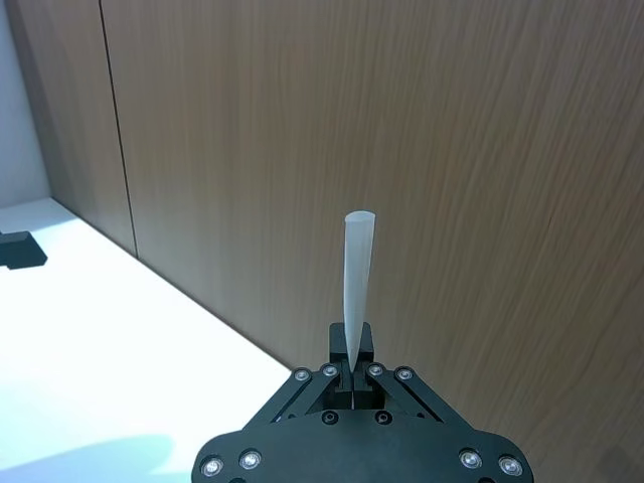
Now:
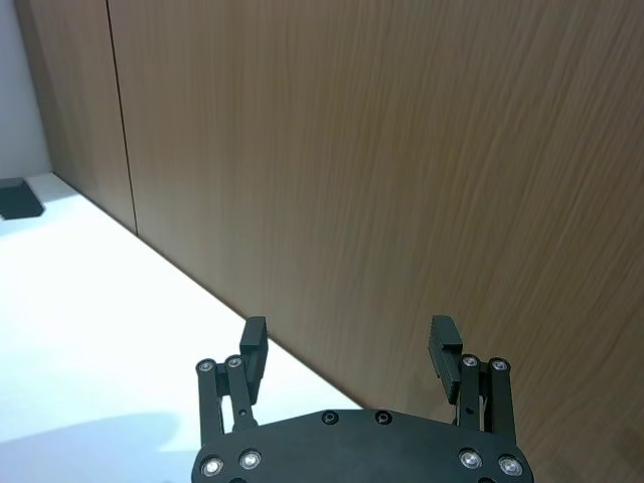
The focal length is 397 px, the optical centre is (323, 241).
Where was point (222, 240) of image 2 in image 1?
[222, 263]
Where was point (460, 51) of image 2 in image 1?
[442, 88]
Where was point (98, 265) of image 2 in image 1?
[99, 289]
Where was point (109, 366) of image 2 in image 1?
[114, 390]
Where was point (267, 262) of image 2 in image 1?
[266, 283]
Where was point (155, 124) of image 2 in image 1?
[154, 151]
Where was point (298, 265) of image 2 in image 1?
[296, 285]
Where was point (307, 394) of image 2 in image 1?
hidden
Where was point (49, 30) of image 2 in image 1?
[48, 62]
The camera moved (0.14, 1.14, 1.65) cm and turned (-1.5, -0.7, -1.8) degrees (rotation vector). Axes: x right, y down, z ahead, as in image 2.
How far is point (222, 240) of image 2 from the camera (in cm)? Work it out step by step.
Same point in image 1: (222, 263)
Lens distortion: small
Corrected for the turn = (222, 263) rotated by (1.5, 0.7, 1.8) degrees = (227, 249)
Parallax in y = 249 - 240 = 9 px, too small to triangulate
Depth ≈ 50.8 cm
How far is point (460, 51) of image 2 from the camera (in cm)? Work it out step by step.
Same point in image 1: (442, 88)
Lens distortion: small
Corrected for the turn = (442, 88) rotated by (1.5, 0.7, 1.8) degrees = (454, 79)
Parallax in y = 79 - 51 = 28 px
Pixels from centre = 79 - 241 = -162 px
Depth = (focal length · move down - pixels from centre · move ahead) / parallax = (397 · 1.14 - (-162) · 1.65) / 28 = (452.58 - (-267.3)) / 28 = 719.88 / 28 = 25.7 cm
